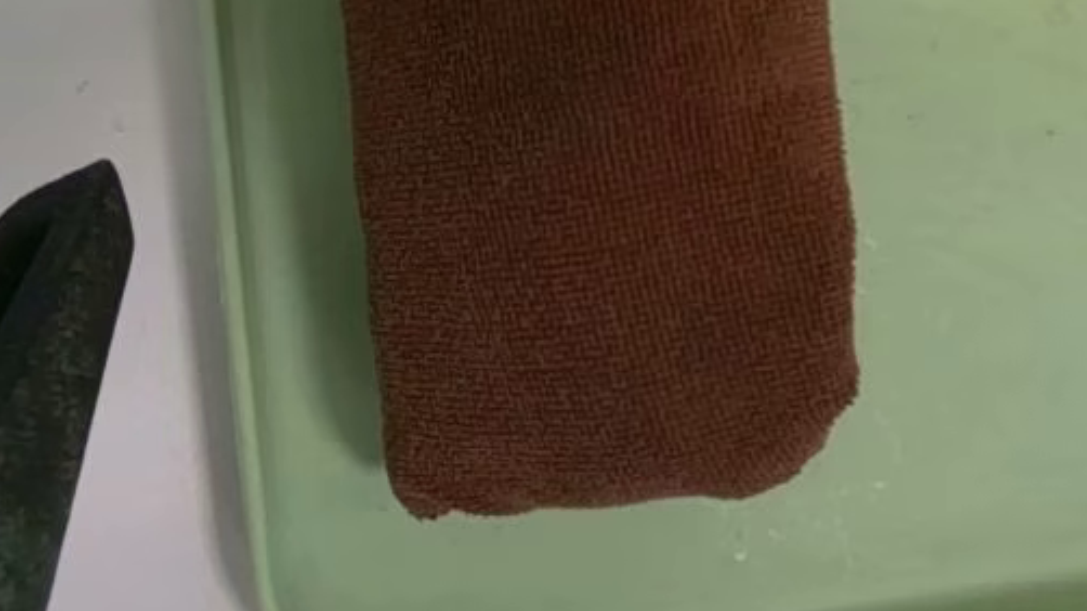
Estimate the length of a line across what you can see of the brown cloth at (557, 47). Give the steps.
Physical size ≈ 6.8 cm
Opposite edges: (349, 63), (826, 28)
Apparent size = sqrt((826 - 349)^2 + (63 - 28)^2) = 478 px
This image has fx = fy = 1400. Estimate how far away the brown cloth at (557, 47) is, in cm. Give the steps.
Distance = focal length * physical size / apparent size = 1400 * 6.8 / 478 = 19.9 cm
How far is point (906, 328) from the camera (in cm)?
26.5
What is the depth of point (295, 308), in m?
0.238
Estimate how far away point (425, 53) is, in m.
0.194
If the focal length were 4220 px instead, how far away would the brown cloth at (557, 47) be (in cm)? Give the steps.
Distance = focal length * physical size / apparent size = 4220 * 6.8 / 478 = 60.0 cm
